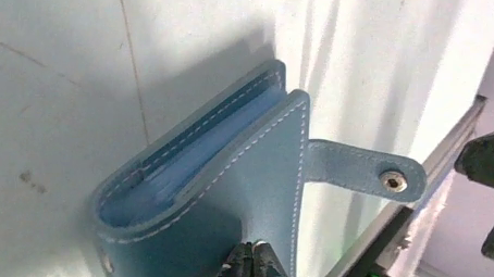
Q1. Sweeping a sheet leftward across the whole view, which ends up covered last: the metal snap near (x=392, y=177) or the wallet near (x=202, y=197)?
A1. the wallet

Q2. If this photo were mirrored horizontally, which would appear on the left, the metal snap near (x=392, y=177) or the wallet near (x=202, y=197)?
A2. the metal snap

